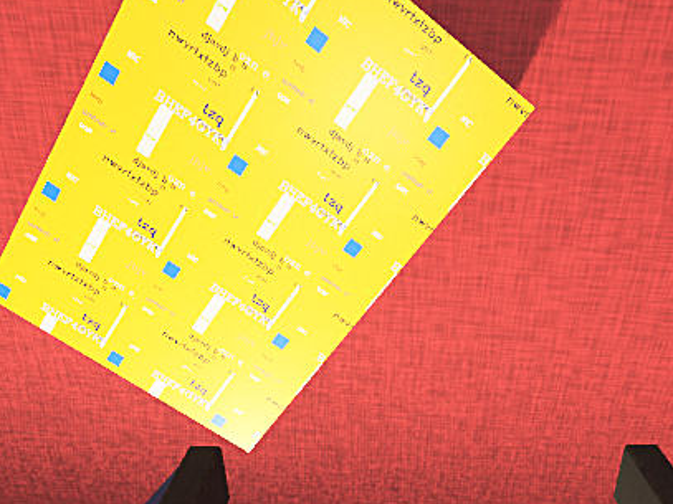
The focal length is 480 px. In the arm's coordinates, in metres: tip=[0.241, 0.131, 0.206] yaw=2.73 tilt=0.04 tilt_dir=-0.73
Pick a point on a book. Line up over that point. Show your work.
Book: pixel (247, 157)
Going straight down, the gripper lands at: (412, 248)
Offset right in the picture: about -0.062 m
Offset up in the picture: about 0.046 m
Picture right, in the arm's axes = (cos(yaw), sin(yaw)) = (cos(2.73), sin(2.73)) = (-0.916, 0.400)
Picture up, in the arm's axes = (-sin(yaw), cos(yaw)) = (-0.400, -0.916)
Move = offset right * picture right + offset up * picture up = -0.062 * (-0.916, 0.400) + 0.046 * (-0.400, -0.916) = (0.038, -0.067) m
Target = tip + move = (0.241, 0.131) + (0.038, -0.067) = (0.279, 0.064) m
Length of the move = sqrt(0.038^2 + (-0.067)^2) = 0.077 m
Lined up before moving (within 0.02 m)? 0.077 >= 0.02, so no
